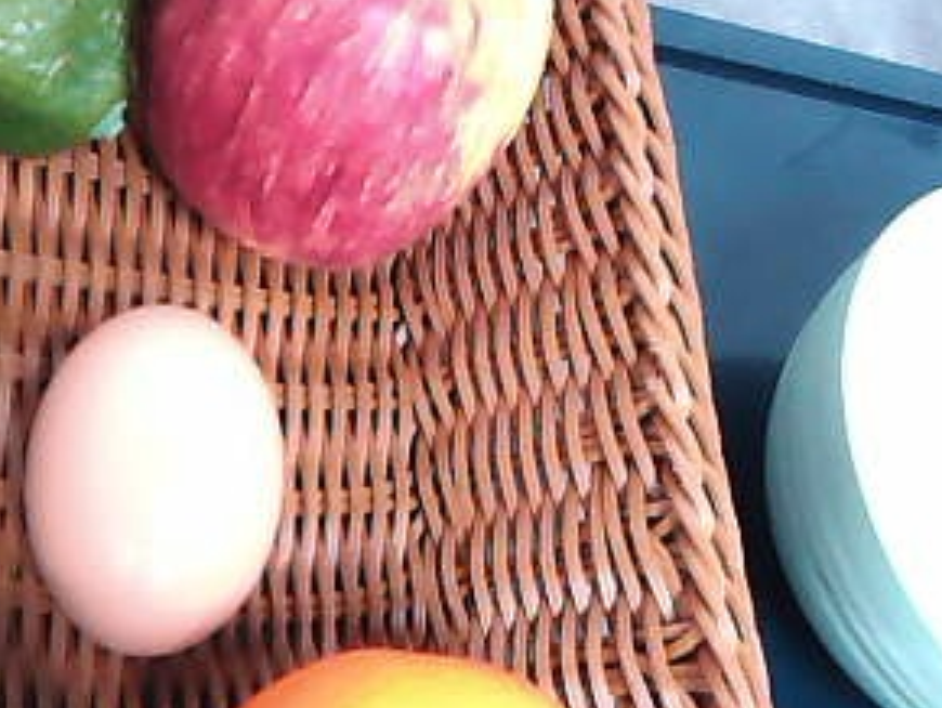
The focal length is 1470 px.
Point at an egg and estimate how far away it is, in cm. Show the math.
Pixel: (160, 446)
Endpoints: (155, 306), (155, 654)
Span in pixels = 654 - 306 = 348 px
Physical span ≈ 5.9 cm
Distance from the camera = focal length * physical span / span in pixels = 1470 * 5.9 / 348 = 24.9 cm
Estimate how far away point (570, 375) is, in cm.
28.6
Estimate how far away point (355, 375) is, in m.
0.306
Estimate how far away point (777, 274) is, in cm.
38.2
